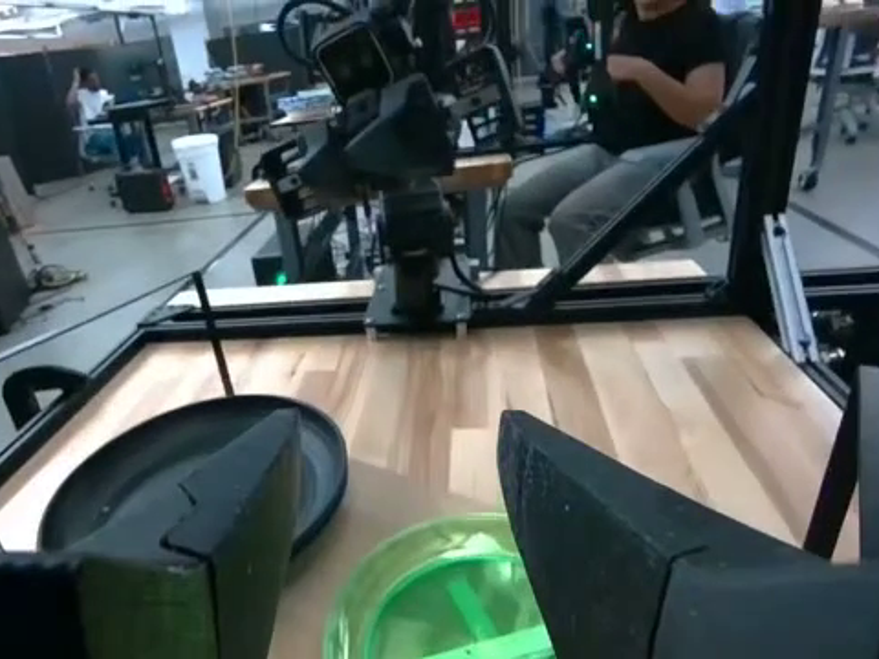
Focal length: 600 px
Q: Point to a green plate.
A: (445, 590)
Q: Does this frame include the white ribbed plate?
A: No.
